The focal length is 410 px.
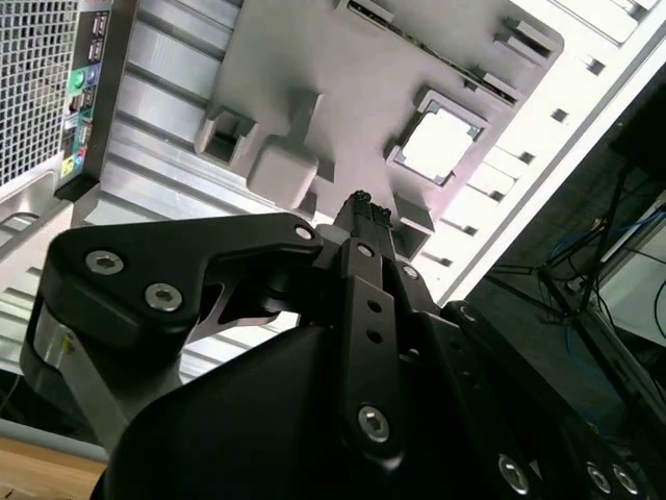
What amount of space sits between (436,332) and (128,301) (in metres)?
0.064

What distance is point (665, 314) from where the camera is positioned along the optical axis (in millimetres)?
1326

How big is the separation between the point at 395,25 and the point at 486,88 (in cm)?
7.7

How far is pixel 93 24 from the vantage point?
0.265 m

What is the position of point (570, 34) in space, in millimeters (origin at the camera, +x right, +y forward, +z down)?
(174, 296, -154)

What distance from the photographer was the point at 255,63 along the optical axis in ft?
1.006

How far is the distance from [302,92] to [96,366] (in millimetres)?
285

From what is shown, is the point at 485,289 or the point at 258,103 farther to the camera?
the point at 485,289

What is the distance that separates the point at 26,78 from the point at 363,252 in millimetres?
229

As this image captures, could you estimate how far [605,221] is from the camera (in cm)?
122.5

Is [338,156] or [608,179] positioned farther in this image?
[608,179]

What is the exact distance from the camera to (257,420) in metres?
0.062

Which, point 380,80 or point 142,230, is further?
point 380,80

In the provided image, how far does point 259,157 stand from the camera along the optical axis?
20.1cm

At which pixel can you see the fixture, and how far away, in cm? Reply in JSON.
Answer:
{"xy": [313, 63], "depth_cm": 30.5}

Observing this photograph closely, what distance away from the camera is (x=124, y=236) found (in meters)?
0.082

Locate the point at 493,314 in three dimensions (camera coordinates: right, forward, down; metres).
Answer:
(0.589, 1.493, 0.239)

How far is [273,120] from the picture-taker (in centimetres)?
32.9
